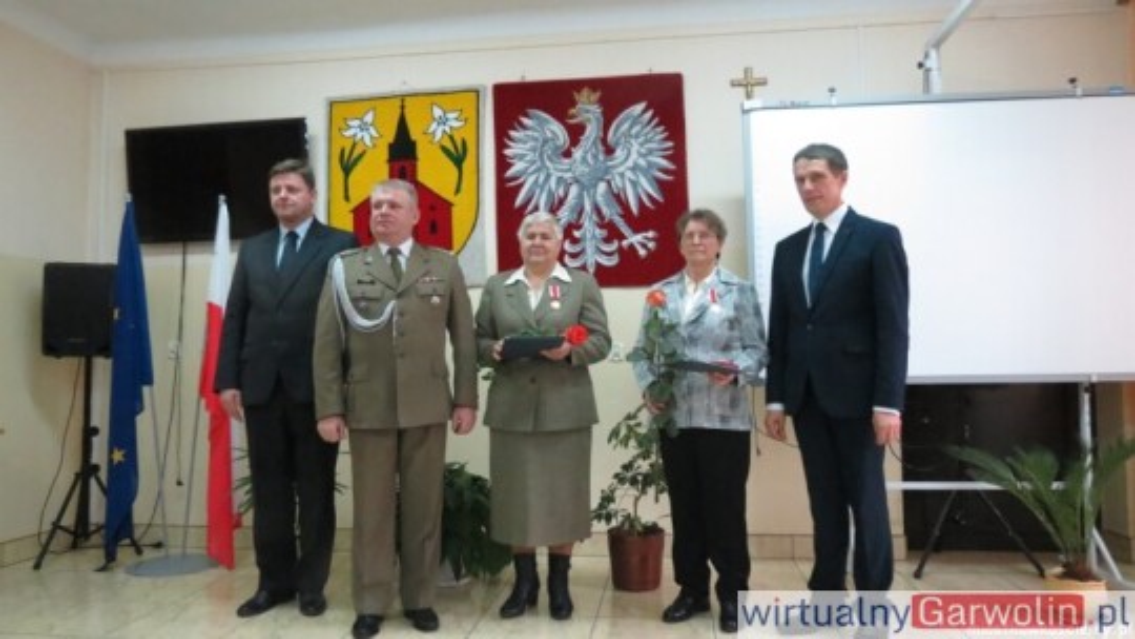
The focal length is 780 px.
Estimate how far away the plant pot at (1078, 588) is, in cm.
255.9
